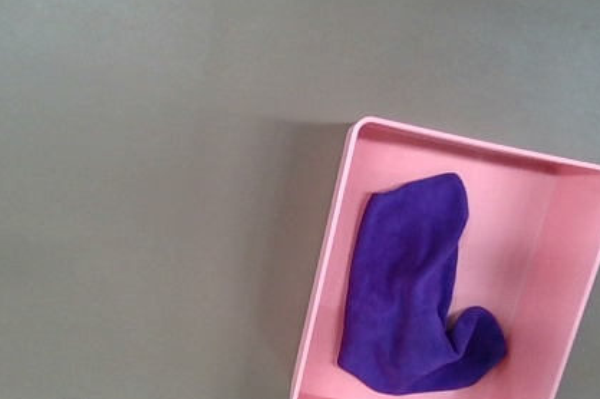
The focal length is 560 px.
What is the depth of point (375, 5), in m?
0.532
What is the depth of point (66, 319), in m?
0.595
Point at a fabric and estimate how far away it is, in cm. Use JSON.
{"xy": [402, 349], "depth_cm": 57.3}
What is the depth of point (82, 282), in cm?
58.6
